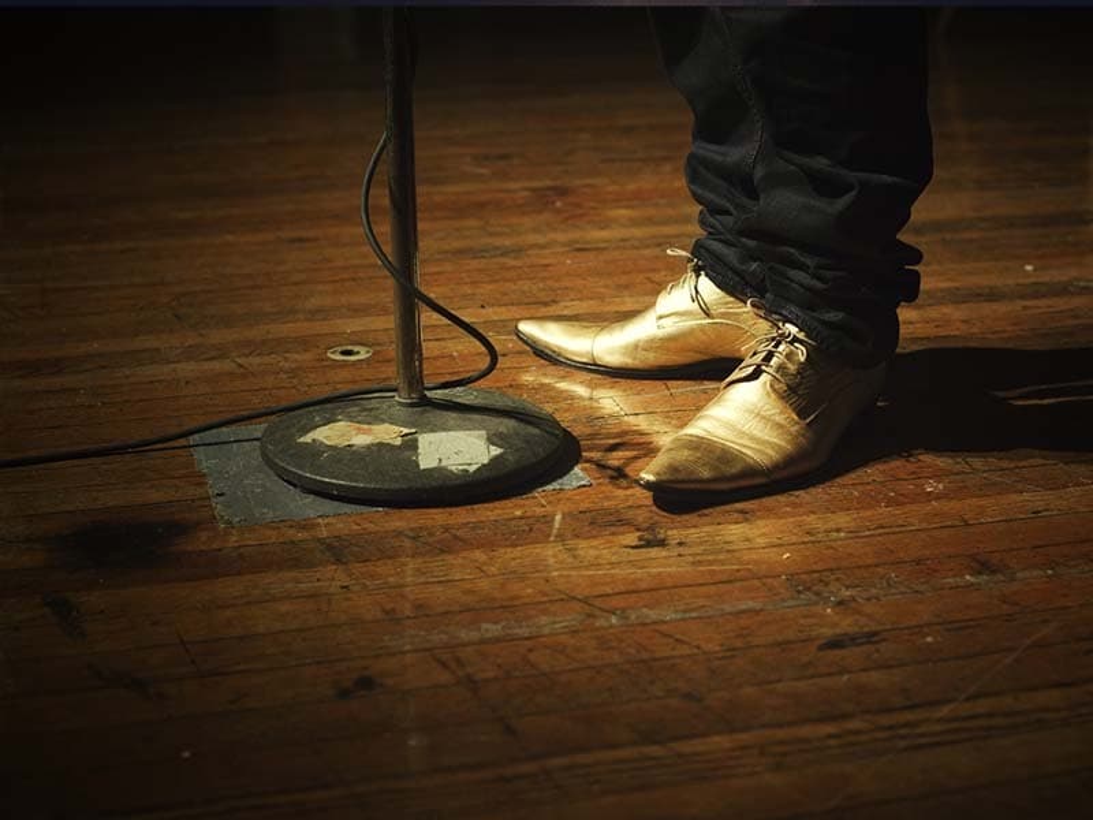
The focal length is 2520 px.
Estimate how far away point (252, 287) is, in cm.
260.8
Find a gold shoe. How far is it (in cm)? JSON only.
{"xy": [656, 334], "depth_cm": 228.1}
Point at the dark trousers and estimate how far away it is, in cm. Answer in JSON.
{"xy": [808, 159], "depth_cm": 206.0}
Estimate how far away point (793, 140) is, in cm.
206.3
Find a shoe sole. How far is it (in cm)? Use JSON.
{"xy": [649, 372], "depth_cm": 230.2}
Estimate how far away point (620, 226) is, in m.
2.870
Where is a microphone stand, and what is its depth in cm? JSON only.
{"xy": [417, 417], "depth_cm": 211.9}
